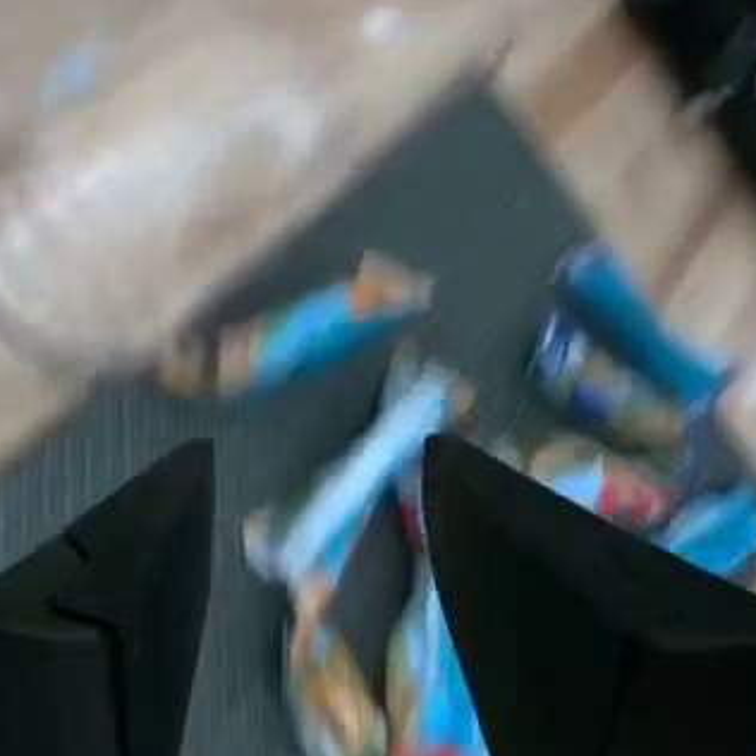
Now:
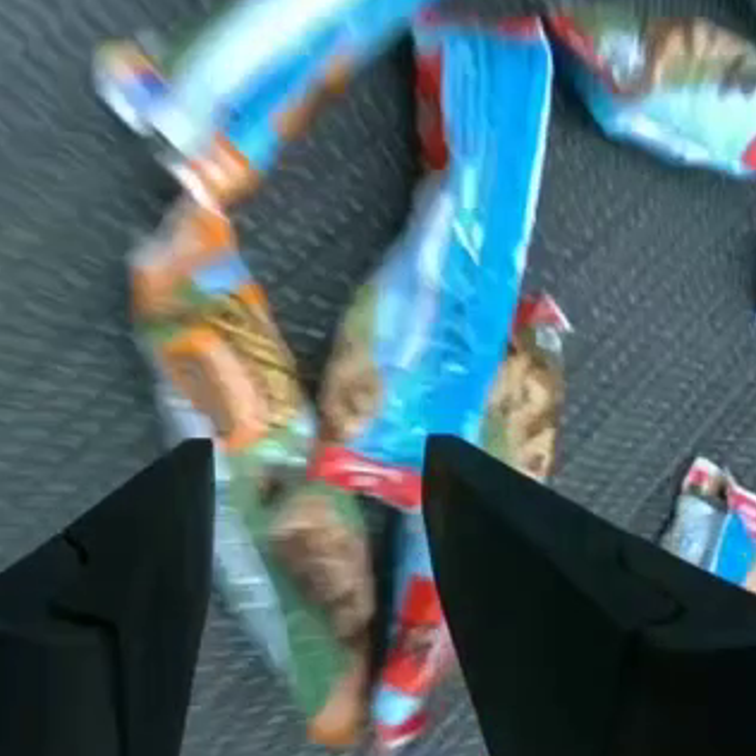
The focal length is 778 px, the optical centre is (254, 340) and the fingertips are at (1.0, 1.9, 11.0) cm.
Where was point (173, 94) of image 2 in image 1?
[289, 543]
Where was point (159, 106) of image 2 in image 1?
[283, 553]
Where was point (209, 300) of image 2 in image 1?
[321, 658]
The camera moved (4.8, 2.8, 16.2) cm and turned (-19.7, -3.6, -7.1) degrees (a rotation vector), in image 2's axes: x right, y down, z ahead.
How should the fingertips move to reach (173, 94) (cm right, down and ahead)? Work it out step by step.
In image 1: (289, 543)
Lens distortion: small
Corrected for the turn = (289, 543) rotated by (19.7, 3.6, 7.1) degrees = (328, 277)
Disparity in y = 277 - 94 = 183 px
Pixels from centre = 277 - 340 = -63 px
Depth = (focal length · move down - pixels from centre · move ahead) / disparity = (778 · 2.8 - (-63) · 16.2) / 183 = (2178.4 - (-1020.6)) / 183 = 3199 / 183 = 17.5 cm
Right of the camera = (x - centre x) · depth / focal length = (173 - 254) · 17.5 / 778 = -1.8 cm
Down from the camera = (y - centre y) · depth / focal length = (94 - 340) · 17.5 / 778 = -5.5 cm
From the fingertips = (right, down, depth) - fingertips = (-1.8, -5.5, 17.5) - (1.0, 1.9, 11.0) = (-2.8, -7.4, 6.5) cm
Would closing now pinch that exact spot? no
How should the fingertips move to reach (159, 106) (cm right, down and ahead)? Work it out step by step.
In image 1: (283, 553)
Lens distortion: small
Corrected for the turn = (283, 553) rotated by (19.7, 3.6, 7.1) degrees = (321, 286)
Disparity in y = 286 - 106 = 180 px
Pixels from centre = 286 - 340 = -54 px
Depth = (focal length · move down - pixels from centre · move ahead) / disparity = (778 · 2.8 - (-54) · 16.2) / 180 = (2178.4 - (-874.8)) / 180 = 3053.2 / 180 = 17.0 cm
Right of the camera = (x - centre x) · depth / focal length = (159 - 254) · 17.0 / 778 = -2.1 cm
Down from the camera = (y - centre y) · depth / focal length = (106 - 340) · 17.0 / 778 = -5.1 cm
From the fingertips = (right, down, depth) - fingertips = (-2.1, -5.1, 17.0) - (1.0, 1.9, 11.0) = (-3.1, -7.0, 6.0) cm
Would closing now pinch that exact spot? no
